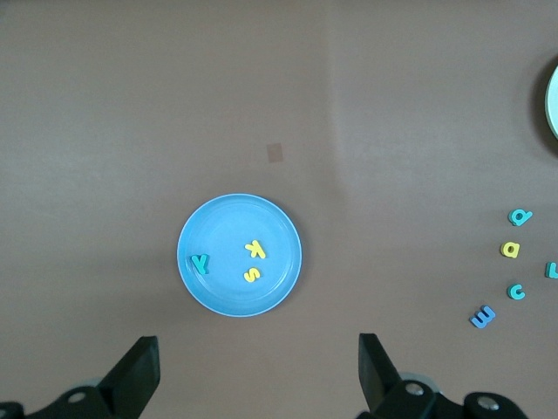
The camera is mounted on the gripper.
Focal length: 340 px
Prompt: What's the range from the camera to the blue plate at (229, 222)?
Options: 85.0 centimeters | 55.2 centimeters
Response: 55.2 centimeters

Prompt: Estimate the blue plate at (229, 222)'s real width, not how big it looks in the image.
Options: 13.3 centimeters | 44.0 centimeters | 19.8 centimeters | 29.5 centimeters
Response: 19.8 centimeters

